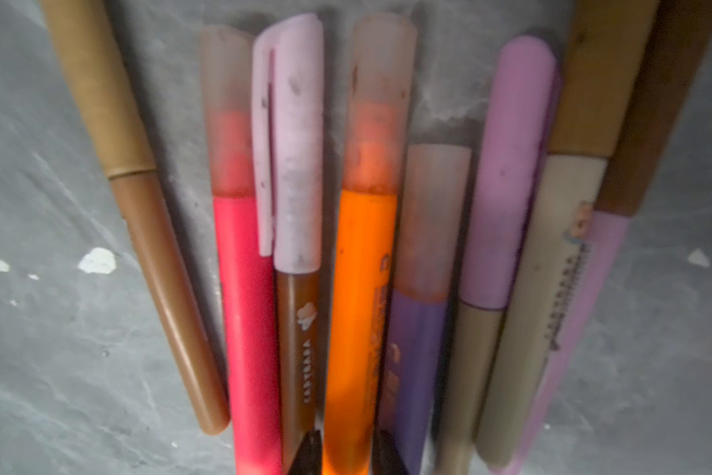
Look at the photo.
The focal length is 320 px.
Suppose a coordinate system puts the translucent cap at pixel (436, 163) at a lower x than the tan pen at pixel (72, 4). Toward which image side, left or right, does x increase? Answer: left
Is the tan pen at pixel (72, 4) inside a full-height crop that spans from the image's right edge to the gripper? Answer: no
